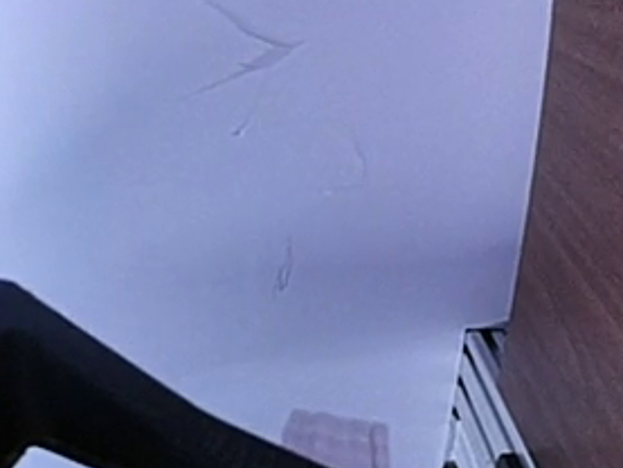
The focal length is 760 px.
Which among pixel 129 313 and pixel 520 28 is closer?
pixel 520 28

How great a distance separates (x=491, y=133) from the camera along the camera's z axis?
482 mm

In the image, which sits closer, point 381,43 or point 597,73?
point 597,73

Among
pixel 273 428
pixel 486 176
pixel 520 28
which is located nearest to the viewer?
pixel 520 28

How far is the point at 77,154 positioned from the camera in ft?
1.562

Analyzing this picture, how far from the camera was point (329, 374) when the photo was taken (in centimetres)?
57.1

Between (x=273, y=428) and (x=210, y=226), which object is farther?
(x=273, y=428)

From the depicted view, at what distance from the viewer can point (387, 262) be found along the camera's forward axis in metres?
0.528

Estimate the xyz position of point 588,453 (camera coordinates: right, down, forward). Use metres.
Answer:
(0.141, 0.107, 0.357)

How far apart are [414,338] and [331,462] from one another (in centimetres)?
46.2

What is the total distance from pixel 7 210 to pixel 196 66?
16.3 cm

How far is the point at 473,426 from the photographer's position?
54.0 centimetres

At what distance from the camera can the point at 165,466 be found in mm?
94

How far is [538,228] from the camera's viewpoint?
42.9 centimetres

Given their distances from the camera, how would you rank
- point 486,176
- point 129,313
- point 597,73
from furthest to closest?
point 129,313, point 486,176, point 597,73

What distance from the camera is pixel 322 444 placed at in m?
0.111

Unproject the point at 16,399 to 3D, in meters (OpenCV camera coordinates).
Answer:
(-0.043, 0.023, 0.103)

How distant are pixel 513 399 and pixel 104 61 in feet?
1.083

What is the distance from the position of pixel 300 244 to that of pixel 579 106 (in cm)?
21.7

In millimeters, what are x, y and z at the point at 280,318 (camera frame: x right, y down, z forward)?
(-23, 60, 543)

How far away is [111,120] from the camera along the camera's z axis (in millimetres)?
469

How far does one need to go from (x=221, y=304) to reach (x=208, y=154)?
0.113 meters

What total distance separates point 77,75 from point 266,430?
0.311 m
